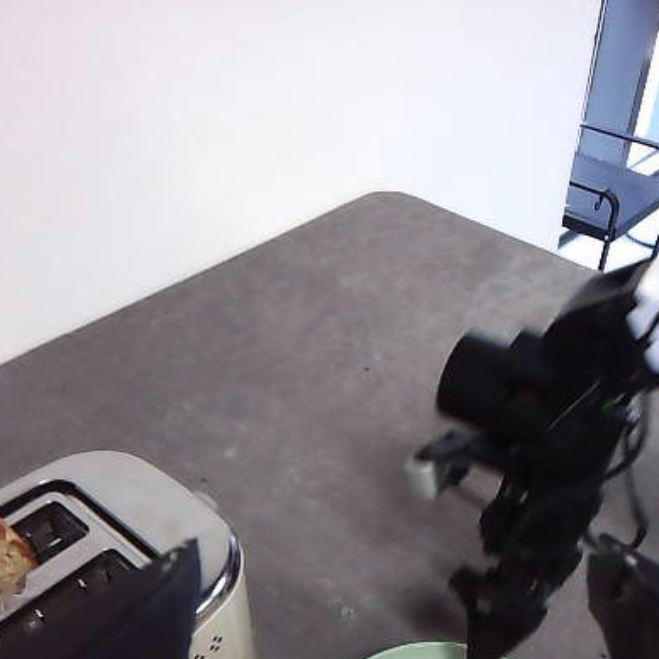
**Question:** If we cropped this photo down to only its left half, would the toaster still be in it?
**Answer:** yes

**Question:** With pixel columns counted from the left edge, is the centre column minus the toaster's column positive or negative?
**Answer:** positive

